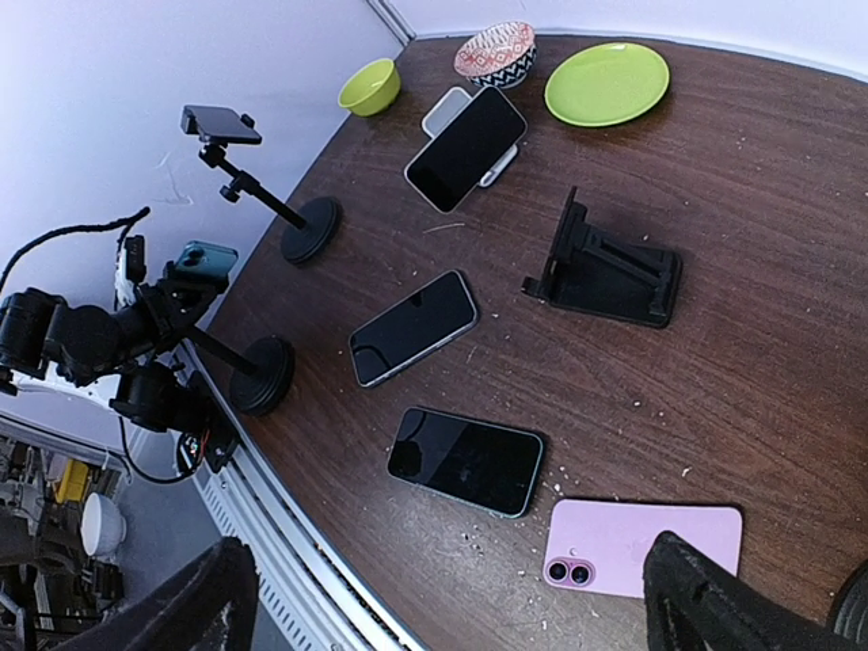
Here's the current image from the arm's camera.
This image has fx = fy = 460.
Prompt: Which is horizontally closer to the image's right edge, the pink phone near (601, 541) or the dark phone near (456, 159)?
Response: the pink phone

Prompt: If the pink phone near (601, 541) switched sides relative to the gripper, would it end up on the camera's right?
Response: no

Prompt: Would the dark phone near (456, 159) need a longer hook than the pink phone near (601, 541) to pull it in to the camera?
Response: yes

